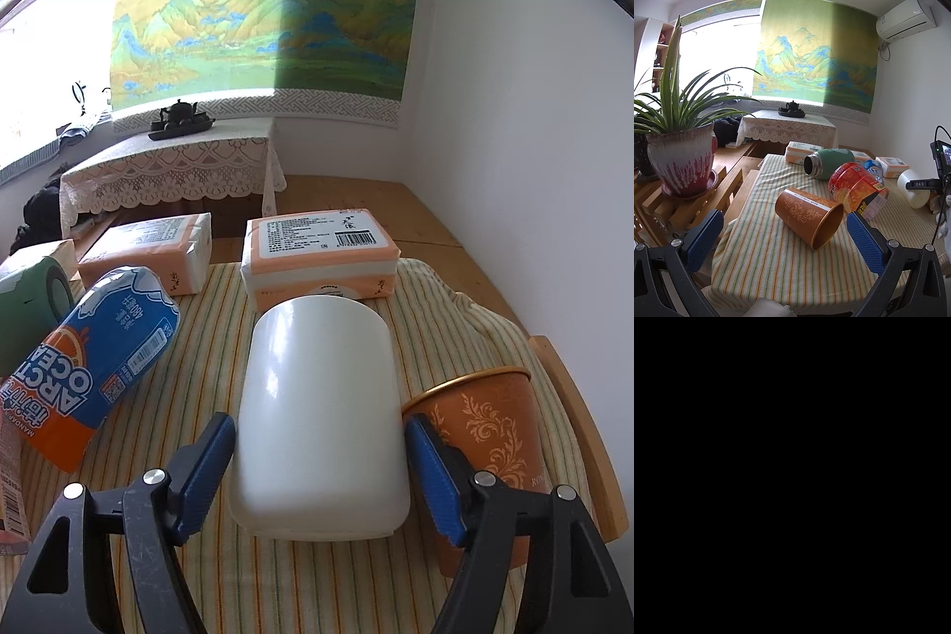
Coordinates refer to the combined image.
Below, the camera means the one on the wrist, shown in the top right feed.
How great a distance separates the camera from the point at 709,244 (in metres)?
0.07

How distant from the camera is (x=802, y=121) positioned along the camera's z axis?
109.9 centimetres

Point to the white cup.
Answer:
(916, 199)

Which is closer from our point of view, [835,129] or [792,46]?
[835,129]

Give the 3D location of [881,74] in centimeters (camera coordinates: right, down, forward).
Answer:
(112.7, -106.3, 141.4)

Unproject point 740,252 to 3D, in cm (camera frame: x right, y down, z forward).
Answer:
(-6.9, 12.5, 16.4)

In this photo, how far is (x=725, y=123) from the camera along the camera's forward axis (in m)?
1.25

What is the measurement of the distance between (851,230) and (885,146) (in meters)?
1.67

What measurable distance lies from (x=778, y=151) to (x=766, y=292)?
1178mm

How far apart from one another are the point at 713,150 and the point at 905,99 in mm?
1583

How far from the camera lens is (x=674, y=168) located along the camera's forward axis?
20.1 cm

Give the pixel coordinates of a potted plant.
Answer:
(682,155)

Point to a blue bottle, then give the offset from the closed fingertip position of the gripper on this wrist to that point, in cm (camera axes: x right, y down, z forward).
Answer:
(874, 168), offset (21.0, -1.9, 20.5)

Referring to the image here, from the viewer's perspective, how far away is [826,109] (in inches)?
66.18

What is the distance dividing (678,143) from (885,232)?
40.0 cm

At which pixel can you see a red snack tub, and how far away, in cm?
(855,187), 23.1 cm

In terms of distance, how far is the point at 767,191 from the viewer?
0.981 feet

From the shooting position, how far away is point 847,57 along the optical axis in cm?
139.1

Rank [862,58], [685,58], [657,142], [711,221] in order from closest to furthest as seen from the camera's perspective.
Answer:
1. [711,221]
2. [657,142]
3. [862,58]
4. [685,58]

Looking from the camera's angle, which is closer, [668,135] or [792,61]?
[668,135]

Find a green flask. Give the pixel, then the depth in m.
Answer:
(828, 163), 0.337 m

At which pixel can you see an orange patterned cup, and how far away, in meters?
(808, 217), 0.172 meters

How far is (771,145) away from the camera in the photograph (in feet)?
4.23
